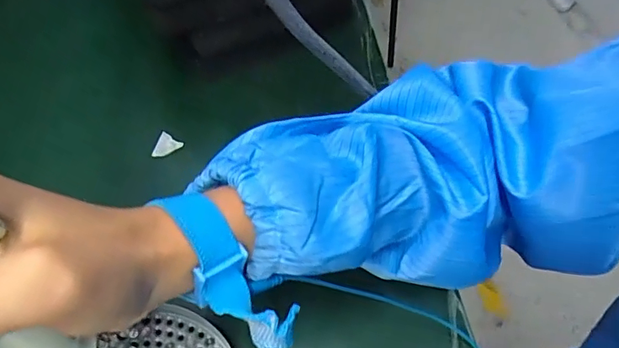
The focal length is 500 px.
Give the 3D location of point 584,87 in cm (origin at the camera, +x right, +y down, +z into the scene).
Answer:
(14.0, -4.4, 25.5)

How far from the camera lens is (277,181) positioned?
223mm

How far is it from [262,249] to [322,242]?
2.7cm

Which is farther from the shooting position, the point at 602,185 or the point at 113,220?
the point at 602,185

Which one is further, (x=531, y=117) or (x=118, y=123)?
(x=118, y=123)

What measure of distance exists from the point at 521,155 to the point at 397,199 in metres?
0.076

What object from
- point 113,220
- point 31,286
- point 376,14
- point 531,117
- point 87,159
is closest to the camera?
point 31,286

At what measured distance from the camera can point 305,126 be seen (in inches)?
11.07

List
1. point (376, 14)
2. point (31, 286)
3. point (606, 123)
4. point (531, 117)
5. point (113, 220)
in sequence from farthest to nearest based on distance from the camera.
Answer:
point (376, 14) → point (531, 117) → point (606, 123) → point (113, 220) → point (31, 286)

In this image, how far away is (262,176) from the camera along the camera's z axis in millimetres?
223

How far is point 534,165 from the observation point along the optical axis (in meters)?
0.267

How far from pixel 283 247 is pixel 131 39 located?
27.0cm

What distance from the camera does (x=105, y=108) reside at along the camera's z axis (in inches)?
15.76

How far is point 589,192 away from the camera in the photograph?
9.98 inches

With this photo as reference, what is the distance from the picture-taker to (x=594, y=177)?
25.0cm

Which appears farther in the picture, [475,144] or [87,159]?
[87,159]

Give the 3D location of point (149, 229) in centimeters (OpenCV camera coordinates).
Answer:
(-6.2, 2.1, 19.3)

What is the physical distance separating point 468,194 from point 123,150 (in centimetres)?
26.1

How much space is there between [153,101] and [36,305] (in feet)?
0.910

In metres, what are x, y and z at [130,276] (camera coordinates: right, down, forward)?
(-0.061, 0.035, 0.172)

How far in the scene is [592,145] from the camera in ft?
0.797

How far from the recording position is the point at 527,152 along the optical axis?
0.905 ft

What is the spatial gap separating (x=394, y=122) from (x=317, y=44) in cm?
5.5
